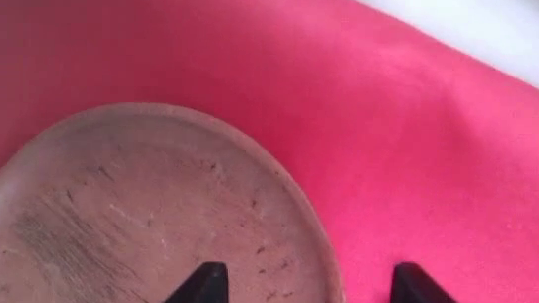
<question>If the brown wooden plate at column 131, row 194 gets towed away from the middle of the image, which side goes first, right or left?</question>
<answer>left</answer>
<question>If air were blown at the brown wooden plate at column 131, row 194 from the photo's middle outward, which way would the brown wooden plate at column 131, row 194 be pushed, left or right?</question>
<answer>left</answer>
